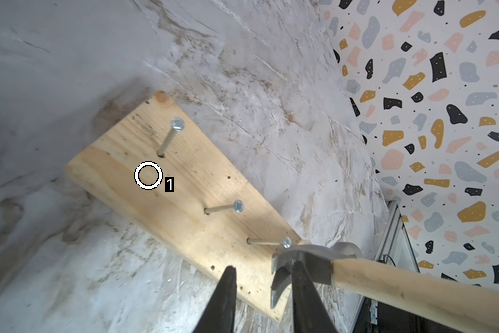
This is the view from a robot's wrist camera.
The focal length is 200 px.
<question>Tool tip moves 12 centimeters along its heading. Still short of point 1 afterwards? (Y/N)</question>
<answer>N</answer>
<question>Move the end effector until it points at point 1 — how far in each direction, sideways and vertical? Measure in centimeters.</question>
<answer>Left by 7.2 centimeters and up by 2.1 centimeters</answer>
